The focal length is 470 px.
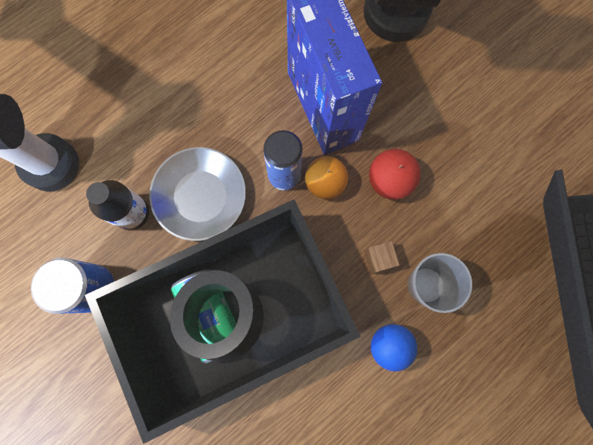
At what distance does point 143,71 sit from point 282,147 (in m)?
0.326

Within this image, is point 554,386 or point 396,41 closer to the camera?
point 554,386

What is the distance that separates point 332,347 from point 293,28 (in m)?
0.424

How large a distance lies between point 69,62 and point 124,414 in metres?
0.578

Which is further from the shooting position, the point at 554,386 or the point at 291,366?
the point at 554,386

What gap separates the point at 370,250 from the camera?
70.7 centimetres

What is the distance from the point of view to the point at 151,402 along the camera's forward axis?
63.6 centimetres

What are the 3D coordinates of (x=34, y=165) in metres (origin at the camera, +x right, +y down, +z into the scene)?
(-0.381, -0.083, 0.684)

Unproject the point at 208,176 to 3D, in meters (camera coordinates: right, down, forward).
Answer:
(-0.142, -0.073, 0.759)

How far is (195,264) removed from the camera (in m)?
0.701

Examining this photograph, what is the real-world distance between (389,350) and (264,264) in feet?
0.742

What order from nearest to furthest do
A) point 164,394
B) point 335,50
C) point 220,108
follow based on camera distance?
1. point 335,50
2. point 164,394
3. point 220,108

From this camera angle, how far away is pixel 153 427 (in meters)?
0.603

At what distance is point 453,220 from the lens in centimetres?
75.4

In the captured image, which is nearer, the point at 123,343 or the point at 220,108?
the point at 123,343

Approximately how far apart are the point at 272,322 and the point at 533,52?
2.081 ft

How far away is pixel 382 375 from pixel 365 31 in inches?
22.40

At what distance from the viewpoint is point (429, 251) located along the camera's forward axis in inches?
29.35

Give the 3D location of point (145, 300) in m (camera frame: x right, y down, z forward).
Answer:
(-0.232, 0.120, 0.724)

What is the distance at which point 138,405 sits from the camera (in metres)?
0.592

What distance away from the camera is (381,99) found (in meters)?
0.790

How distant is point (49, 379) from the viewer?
706mm

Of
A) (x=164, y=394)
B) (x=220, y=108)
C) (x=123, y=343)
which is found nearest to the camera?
(x=123, y=343)
